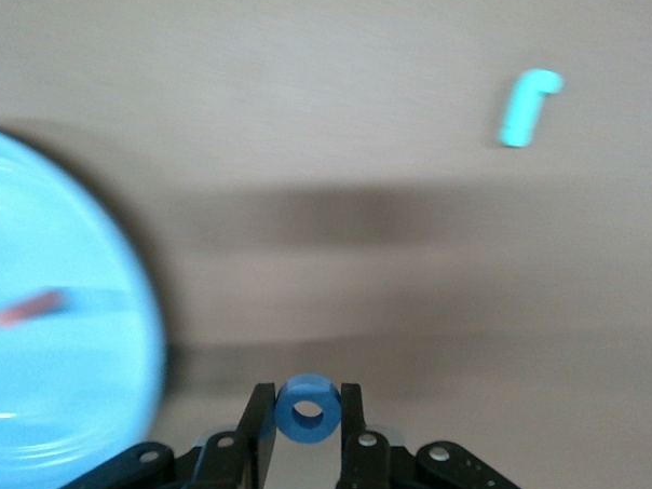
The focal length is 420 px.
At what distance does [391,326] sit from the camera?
0.695ft

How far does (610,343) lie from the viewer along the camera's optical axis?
8.24 inches

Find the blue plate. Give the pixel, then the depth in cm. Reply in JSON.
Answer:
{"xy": [59, 419], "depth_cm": 22.1}

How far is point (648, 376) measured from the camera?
0.697 feet

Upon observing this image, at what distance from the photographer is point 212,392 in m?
0.223

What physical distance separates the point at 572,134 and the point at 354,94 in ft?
0.331

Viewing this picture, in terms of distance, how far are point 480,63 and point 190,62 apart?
0.421 ft

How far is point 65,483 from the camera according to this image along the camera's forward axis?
0.215 metres

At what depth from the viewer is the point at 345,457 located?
109 mm

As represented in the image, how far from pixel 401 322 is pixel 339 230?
0.057 meters

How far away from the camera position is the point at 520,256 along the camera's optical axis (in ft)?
0.660

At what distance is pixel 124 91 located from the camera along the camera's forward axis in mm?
191

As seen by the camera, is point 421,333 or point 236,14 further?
point 421,333

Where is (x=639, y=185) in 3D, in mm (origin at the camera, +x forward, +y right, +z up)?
(191, 146, 28)

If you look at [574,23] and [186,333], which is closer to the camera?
[574,23]

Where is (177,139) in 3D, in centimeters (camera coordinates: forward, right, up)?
(19.5, -6.9, 4.8)

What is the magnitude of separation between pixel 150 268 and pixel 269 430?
107 mm
